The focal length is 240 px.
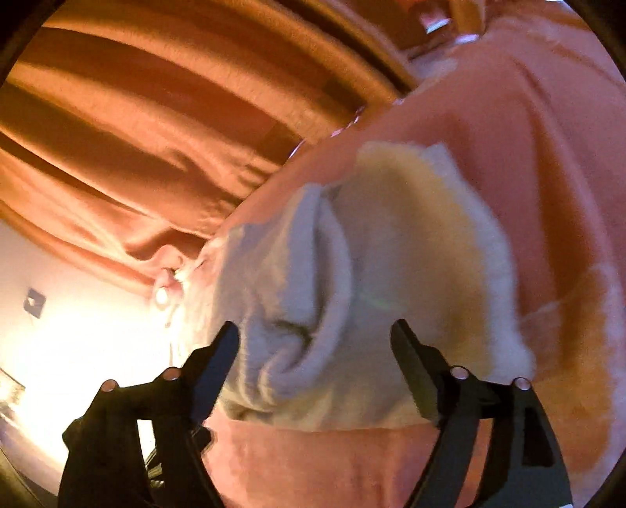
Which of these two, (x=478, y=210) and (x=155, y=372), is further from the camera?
(x=155, y=372)

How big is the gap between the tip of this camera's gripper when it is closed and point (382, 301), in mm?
91

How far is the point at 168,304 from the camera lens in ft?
2.353

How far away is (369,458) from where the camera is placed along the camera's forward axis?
0.171 metres

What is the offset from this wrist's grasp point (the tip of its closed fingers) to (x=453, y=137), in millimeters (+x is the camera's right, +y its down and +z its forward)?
(155, -172, 79)

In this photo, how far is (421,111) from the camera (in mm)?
247

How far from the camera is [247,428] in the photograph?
11.72 inches

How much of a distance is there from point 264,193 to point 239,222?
0.284 feet

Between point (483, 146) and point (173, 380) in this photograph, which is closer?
point (173, 380)

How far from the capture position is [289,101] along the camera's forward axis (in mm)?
283

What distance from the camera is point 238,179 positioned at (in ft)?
1.508

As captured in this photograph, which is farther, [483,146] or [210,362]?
[483,146]

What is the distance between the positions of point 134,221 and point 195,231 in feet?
0.623

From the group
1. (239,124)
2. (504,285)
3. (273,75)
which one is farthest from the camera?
(239,124)

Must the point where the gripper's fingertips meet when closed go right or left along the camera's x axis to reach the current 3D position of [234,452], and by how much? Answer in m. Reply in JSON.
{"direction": "left", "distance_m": 0.132}

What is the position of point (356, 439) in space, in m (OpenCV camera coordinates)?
(0.044, 0.176, 0.188)

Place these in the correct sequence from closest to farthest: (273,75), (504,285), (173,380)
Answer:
(173,380) → (504,285) → (273,75)

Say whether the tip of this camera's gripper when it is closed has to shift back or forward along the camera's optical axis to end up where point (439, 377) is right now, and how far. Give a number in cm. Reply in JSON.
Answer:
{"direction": "back", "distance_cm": 5.9}

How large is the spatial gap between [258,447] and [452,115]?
50.8cm

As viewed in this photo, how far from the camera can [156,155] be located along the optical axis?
0.391 metres

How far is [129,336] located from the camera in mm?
715

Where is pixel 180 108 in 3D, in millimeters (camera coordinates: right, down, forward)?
(-224, -262, 309)

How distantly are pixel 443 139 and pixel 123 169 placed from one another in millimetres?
568

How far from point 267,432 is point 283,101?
0.460m

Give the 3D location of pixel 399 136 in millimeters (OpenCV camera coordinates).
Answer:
(112, -159, 266)

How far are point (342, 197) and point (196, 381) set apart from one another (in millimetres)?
257

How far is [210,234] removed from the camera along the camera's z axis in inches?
22.42
